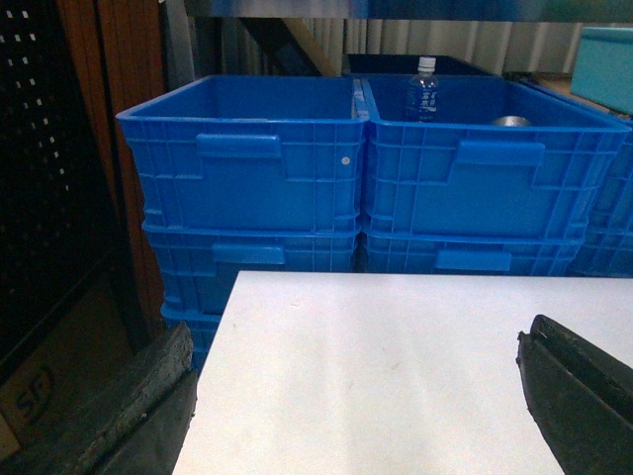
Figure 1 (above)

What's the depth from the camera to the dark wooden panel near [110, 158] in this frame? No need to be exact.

90 cm

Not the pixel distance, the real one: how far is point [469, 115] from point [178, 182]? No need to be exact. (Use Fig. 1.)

64 cm

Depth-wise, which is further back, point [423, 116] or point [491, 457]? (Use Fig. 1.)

Point [423, 116]

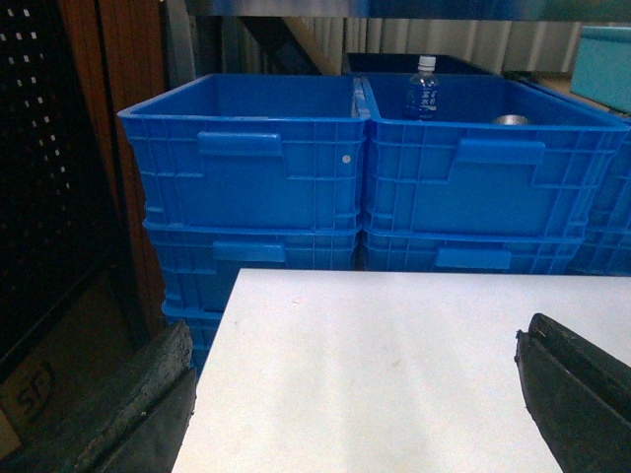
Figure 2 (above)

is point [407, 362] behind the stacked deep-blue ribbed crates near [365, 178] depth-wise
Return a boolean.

False

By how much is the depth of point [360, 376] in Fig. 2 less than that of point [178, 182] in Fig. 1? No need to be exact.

12 cm

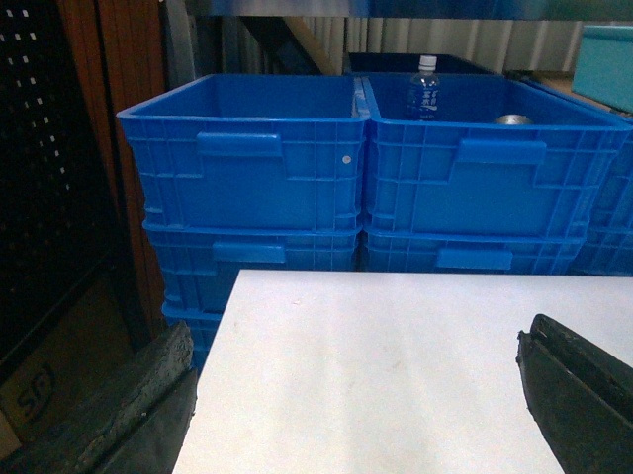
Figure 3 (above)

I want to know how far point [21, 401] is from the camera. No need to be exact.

75 cm

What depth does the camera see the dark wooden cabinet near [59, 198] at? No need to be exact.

82 cm

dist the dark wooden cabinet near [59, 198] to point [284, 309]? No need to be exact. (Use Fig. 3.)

62 cm

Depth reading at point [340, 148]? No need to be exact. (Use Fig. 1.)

50 cm

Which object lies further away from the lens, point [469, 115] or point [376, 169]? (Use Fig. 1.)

Point [469, 115]

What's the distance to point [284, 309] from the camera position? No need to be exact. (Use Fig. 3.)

50 cm

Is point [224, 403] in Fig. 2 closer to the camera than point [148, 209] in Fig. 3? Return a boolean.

True

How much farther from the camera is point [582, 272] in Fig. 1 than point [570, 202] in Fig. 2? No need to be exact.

9 cm

